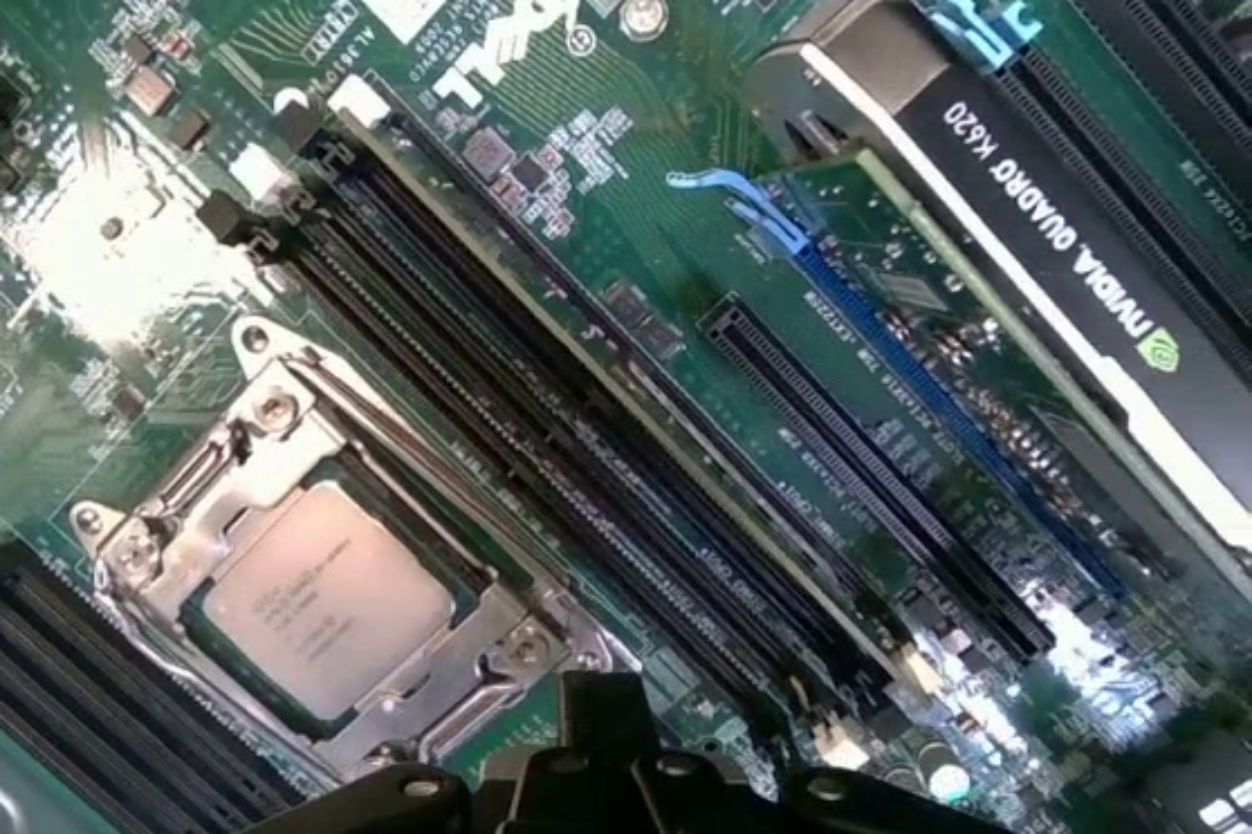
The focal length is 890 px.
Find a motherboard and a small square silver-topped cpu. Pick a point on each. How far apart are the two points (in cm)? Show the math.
Motherboard: at (382, 301), depth ≈ 16.7 cm
Small square silver-topped cpu: at (326, 604), depth ≈ 17.9 cm
Gap across the image ≈ 6.1 cm
Depth gap = 17.9 - 16.7 = 1.2 cm
Straight-line distance = √(gap across the image² + depth gap²) = √(6.1² + 1.2²) = 6.2 cm
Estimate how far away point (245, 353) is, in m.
0.17
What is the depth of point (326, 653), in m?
0.18
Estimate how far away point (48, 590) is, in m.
0.19
